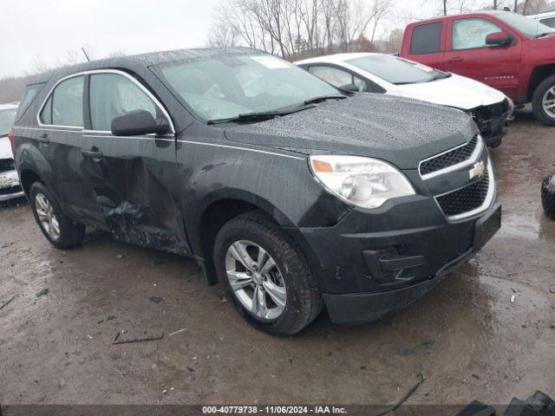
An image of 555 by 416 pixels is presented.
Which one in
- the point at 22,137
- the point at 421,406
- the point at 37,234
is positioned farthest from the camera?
the point at 37,234

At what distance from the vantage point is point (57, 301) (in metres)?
3.82

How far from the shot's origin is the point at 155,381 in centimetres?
265

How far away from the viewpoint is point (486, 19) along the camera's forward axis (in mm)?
7191

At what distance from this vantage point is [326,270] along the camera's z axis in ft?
7.80

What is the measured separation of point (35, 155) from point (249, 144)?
283cm

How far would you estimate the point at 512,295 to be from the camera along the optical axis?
295 centimetres

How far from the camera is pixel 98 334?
322 centimetres

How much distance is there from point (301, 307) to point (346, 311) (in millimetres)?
267

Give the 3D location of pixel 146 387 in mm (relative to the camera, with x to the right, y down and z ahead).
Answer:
(-744, 1025, 2617)

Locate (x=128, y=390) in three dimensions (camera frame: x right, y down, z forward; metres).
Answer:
(-0.85, 1.04, 2.62)

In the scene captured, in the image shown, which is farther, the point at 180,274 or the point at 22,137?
the point at 22,137

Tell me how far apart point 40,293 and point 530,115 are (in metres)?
8.17

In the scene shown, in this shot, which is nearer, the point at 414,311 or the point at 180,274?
the point at 414,311

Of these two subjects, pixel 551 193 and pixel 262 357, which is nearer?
pixel 262 357

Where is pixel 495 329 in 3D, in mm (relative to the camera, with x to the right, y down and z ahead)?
(1260, 704, 2654)

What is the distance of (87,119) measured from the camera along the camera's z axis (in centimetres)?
382

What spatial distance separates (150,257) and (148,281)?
507 millimetres

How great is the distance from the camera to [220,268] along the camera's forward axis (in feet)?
9.78

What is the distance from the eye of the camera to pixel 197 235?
301 cm

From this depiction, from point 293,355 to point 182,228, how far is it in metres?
1.13

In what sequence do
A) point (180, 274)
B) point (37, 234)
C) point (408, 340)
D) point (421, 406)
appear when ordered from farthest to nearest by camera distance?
point (37, 234), point (180, 274), point (408, 340), point (421, 406)

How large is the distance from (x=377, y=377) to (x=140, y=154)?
215 centimetres
